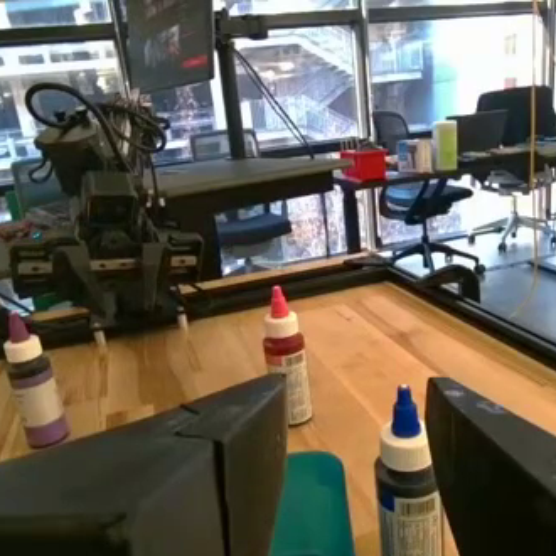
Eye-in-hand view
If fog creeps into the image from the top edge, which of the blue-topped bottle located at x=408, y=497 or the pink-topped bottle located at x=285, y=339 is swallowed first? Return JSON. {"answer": "the pink-topped bottle"}
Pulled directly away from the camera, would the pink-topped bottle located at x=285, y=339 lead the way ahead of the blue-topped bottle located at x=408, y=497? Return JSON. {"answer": "yes"}
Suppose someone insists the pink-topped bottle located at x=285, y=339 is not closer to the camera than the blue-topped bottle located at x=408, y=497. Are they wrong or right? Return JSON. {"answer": "right"}
